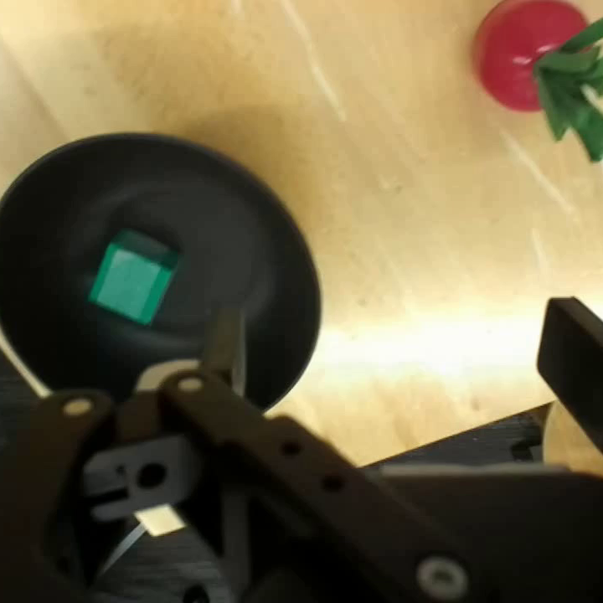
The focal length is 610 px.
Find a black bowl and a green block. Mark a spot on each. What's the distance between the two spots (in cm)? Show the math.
Black bowl: at (143, 182), depth ~ 34.4 cm
Green block: at (136, 270), depth ~ 34.6 cm
Difference across the image ~ 4.9 cm
Depth difference = 34.6 - 34.4 = 0.2 cm
Distance = sqrt(difference across the image**2 + depth difference**2) = sqrt(4.9**2 + 0.2**2) = 4.9 cm
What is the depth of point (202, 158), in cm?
31.2
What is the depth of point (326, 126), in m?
0.334
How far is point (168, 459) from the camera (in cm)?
11.3
